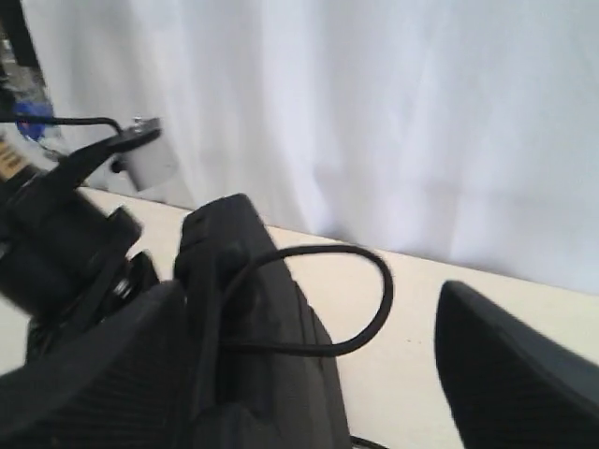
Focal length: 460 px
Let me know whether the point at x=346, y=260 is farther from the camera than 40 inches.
no

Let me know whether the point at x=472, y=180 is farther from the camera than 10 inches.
yes

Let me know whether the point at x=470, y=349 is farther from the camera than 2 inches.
yes

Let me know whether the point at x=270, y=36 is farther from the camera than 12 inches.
yes

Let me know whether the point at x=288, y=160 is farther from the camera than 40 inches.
no

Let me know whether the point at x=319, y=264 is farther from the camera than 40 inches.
no

